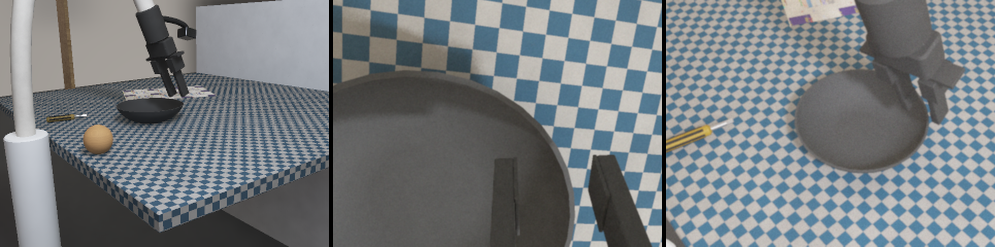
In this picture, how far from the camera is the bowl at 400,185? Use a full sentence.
The image puts the bowl at 400,185 at a depth of 20.8 cm.
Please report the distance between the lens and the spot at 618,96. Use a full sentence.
The spot at 618,96 is at a depth of 20.8 cm.
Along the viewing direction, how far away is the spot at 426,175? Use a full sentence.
The range from the camera to the spot at 426,175 is 20.8 cm.
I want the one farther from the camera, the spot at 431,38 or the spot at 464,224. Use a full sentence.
From the camera's viewpoint, the farther of the spot at 431,38 and the spot at 464,224 is the spot at 464,224.
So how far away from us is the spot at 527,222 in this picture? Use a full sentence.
The spot at 527,222 is at a depth of 21.0 cm.
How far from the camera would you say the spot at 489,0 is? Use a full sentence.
The spot at 489,0 lies at roughly 18.4 cm from the camera.
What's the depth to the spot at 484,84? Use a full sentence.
The camera's distance to the spot at 484,84 comes out to 19.8 cm.
